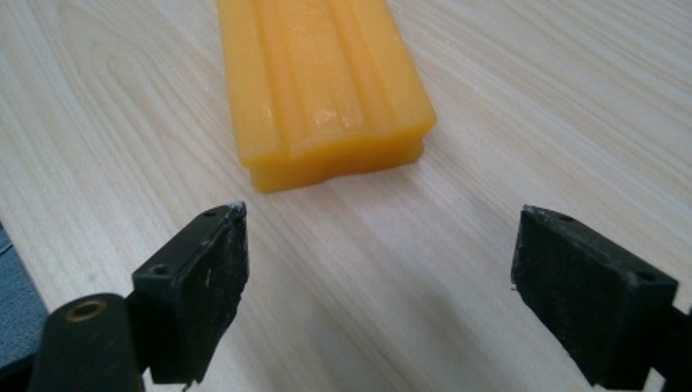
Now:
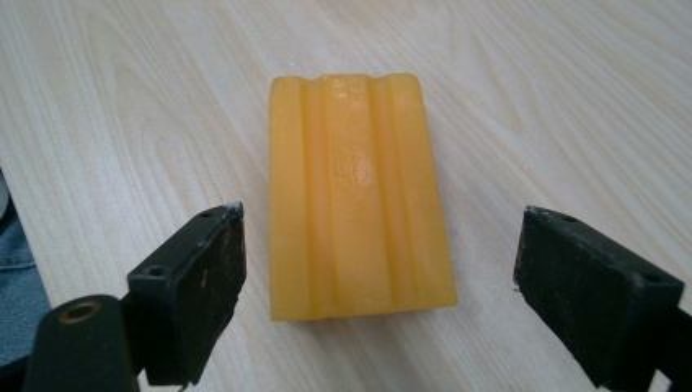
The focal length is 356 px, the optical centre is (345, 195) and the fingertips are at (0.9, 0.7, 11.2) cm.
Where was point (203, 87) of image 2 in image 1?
[151, 10]
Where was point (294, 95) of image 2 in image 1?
out of view
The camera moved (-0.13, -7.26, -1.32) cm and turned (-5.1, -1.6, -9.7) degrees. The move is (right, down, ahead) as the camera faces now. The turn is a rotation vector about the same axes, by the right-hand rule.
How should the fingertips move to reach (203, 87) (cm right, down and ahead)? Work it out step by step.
Same point in image 1: (151, 10)
Lens distortion: small
With the camera's turn undone = (151, 10) rotated by (5.1, 1.6, 9.7) degrees = (191, -61)
Shift in y = -61 − 87 = -148 px
Pixels from centre = -61 − 195 = -256 px
Depth = (focal length × move down − pixels from centre × move ahead) / shift = (356 × (-7.26) − (-256) × (-1.32)) / (-148) = (-2584.56 − 337.92) / (-148) = -2922.48 / (-148) = 19.7 cm
Right of the camera = (x − centre x) × depth / focal length = (203 − 345) × 19.7 / 356 = -7.9 cm
Down from the camera = (y − centre y) × depth / focal length = (87 − 195) × 19.7 / 356 = -6.0 cm
From the fingertips = (right, down, depth) − fingertips = (-7.9, -6.0, 19.7) − (0.9, 0.7, 11.2) = (-8.8, -6.7, 8.5) cm
Between the fingers? no
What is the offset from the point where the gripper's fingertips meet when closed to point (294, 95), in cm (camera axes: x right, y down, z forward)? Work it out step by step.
Same point in image 1: out of view, so can't triangulate
Estimated depth ≈ 16.0 cm
Right of the camera = (x − centre x) × depth / focal length = (294 − 345) × 16.0 / 356 = -2.3 cm
Down from the camera = (y − centre y) × depth / focal length = (95 − 195) × 16.0 / 356 = -4.5 cm
From the fingertips = (right, down, depth) − fingertips = (-2.3, -4.5, 16.0) − (0.9, 0.7, 11.2) = (-3.2, -5.2, 4.8) cm
Between the fingers? no
